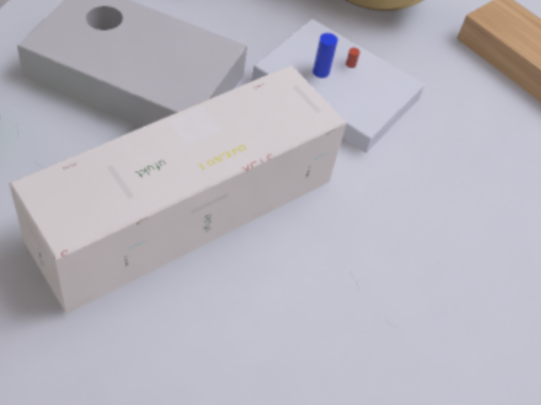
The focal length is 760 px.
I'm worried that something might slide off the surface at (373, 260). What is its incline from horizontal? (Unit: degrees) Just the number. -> 0
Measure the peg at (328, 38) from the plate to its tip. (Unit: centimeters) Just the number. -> 2.2
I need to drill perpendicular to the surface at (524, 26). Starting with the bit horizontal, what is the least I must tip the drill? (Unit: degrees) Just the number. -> 90
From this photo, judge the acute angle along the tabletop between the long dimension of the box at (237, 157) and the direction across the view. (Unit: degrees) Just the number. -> 35
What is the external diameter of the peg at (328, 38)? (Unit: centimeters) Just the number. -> 0.9
